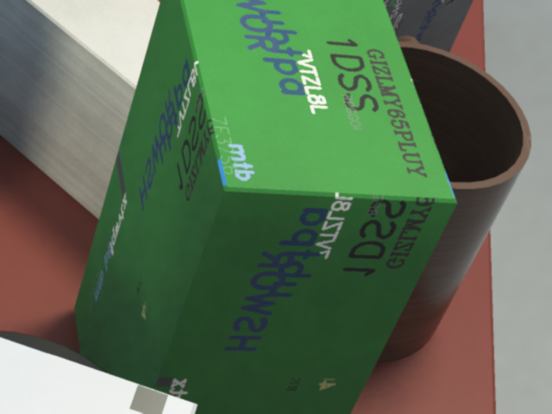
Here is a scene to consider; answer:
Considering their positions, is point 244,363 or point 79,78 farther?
point 79,78

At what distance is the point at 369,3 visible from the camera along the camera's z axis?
1.537 ft

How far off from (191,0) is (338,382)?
0.122 meters

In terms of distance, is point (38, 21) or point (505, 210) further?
point (505, 210)

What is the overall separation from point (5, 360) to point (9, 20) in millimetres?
327

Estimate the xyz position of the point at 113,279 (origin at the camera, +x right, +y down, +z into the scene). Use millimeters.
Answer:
(-53, 24, 509)

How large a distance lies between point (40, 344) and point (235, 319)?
54mm

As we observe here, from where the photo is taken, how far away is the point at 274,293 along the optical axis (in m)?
0.431

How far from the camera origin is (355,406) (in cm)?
57.1

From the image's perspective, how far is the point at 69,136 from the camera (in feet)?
1.933

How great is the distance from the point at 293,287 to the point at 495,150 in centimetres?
16.8

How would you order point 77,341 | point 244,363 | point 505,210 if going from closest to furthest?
point 244,363 → point 77,341 → point 505,210

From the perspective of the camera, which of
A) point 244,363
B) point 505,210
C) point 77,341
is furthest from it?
point 505,210

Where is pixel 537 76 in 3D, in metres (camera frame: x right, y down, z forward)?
(0.361, -0.180, 2.143)

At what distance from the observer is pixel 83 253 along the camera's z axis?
1.924 feet

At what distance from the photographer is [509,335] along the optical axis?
1779 mm

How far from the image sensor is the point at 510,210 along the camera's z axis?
6.334 feet

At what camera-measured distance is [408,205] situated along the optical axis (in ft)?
1.359

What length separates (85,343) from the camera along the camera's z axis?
1.785ft

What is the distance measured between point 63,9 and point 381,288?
19.6 cm

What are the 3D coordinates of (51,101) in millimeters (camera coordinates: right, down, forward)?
(-85, -40, 587)

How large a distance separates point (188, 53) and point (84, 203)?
17.8 centimetres

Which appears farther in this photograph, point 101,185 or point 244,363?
point 101,185
